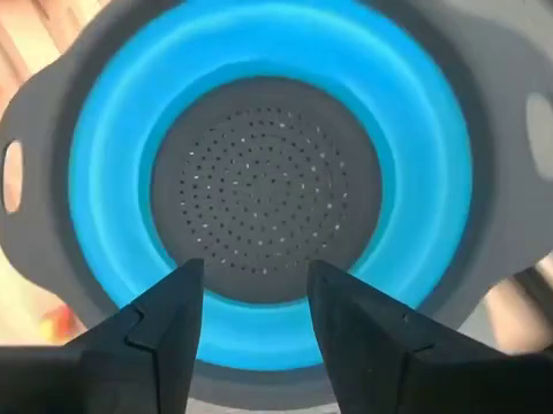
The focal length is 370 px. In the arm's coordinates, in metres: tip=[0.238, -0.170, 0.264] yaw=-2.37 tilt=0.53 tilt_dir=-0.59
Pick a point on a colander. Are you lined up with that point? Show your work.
Colander: at (264, 183)
Going straight down, the gripper lands at: (269, 271)
Error right in the picture ~ -0.002 m
Error up in the picture ~ 0.054 m
Picture right, in the arm's axes = (cos(yaw), sin(yaw)) = (cos(-2.37), sin(-2.37)) = (-0.717, -0.697)
Picture up, in the arm's axes = (-sin(yaw), cos(yaw)) = (0.697, -0.717)
Move = error right * picture right + error up * picture up = -0.002 * (-0.717, -0.697) + 0.054 * (0.697, -0.717) = (0.039, -0.037) m
Goal = tip + move = (0.238, -0.170) + (0.039, -0.037) = (0.277, -0.207) m
Length of the move = sqrt(0.039**2 + (-0.037)**2) = 0.054 m
Lined up (within 0.02 m)? 0.054 >= 0.02, so no
